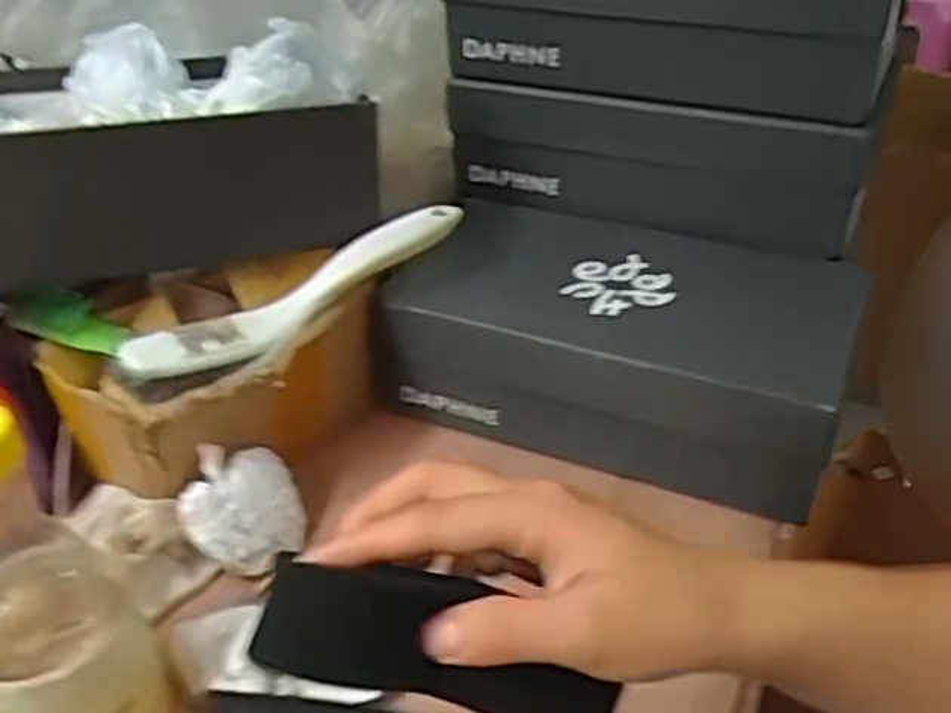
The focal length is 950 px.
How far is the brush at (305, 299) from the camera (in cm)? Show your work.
Edges: (124, 374), (460, 220)
Real size across the line of sight ≈ 22.2 cm
Apparent size = √((460 - 124)² + (374 - 220)²) = 370 px
Distance = focal length · real size / apparent size = 950 · 22.2 / 370 = 57.0 cm
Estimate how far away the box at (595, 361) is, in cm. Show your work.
Edges: (381, 292), (841, 398)
Real size across the line of sight ≈ 32.3 cm
Apparent size = √((841 - 381)² + (398 - 292)²) = 472 px
Distance = focal length · real size / apparent size = 950 · 32.3 / 472 = 65.0 cm
